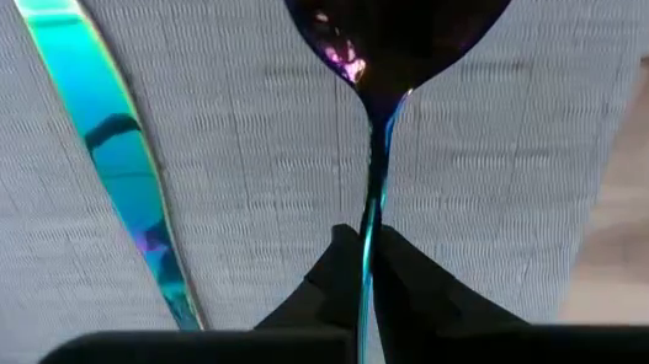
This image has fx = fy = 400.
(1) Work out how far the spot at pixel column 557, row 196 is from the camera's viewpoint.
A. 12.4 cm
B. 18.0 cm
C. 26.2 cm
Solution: A. 12.4 cm
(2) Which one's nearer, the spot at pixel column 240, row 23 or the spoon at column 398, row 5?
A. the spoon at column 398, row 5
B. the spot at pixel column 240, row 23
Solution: A. the spoon at column 398, row 5
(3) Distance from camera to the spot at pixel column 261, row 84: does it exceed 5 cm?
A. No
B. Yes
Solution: B. Yes
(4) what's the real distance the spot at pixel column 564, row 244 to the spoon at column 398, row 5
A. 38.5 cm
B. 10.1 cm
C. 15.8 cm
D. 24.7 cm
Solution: B. 10.1 cm
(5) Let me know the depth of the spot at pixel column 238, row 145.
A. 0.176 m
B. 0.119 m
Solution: B. 0.119 m
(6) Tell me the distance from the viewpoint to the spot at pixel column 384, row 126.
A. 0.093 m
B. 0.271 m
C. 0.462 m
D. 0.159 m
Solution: A. 0.093 m
